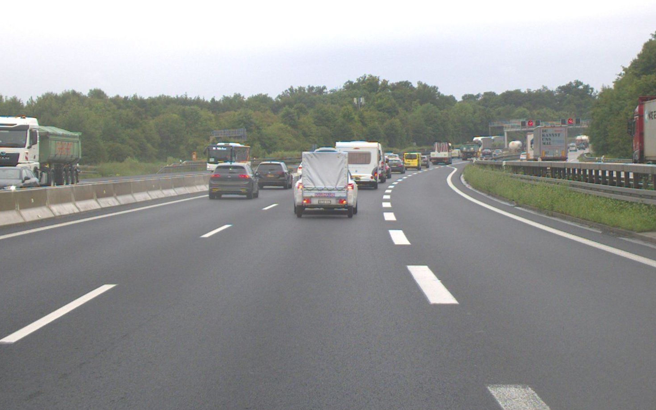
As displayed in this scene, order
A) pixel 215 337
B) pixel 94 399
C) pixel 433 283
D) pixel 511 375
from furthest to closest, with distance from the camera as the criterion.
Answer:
pixel 433 283
pixel 215 337
pixel 511 375
pixel 94 399

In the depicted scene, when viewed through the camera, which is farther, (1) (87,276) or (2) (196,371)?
(1) (87,276)

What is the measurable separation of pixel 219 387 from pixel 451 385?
1.59 meters

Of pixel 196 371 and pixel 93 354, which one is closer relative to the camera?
pixel 196 371

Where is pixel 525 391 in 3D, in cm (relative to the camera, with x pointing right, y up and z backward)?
(132, -124, -1025)

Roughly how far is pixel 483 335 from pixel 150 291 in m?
5.85

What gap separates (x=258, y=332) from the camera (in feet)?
44.9

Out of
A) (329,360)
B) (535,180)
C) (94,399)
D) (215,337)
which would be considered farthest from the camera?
(535,180)

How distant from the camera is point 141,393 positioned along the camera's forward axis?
1023 cm

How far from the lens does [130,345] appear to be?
12.8m

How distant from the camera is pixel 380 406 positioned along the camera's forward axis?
964 centimetres

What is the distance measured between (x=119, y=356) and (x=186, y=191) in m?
51.8

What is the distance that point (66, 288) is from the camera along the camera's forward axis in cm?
1828

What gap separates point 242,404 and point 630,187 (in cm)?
2918

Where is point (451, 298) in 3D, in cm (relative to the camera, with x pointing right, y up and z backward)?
(138, -104, -1709)

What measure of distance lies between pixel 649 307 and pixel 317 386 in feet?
21.8

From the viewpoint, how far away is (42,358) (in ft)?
39.2

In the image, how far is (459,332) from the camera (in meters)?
13.8

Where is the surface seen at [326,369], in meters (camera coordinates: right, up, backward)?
(-0.01, -1.23, -11.56)

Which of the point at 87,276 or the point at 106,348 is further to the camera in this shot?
the point at 87,276

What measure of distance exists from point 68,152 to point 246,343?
67.8m

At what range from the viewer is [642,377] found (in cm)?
1093

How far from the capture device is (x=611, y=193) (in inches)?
1595
